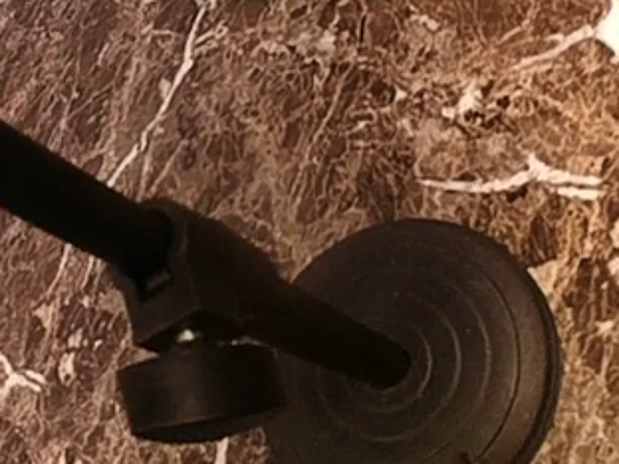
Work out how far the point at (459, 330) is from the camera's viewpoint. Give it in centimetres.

Estimated at 22 cm.

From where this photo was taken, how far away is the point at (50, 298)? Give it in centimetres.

34 cm from the camera.

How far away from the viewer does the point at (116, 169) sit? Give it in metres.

It's roughly 0.35 m from the lens.

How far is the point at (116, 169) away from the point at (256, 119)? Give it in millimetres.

It comes to 87 mm.

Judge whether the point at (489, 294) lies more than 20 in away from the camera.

Nope.

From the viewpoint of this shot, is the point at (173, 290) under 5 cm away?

Nope.

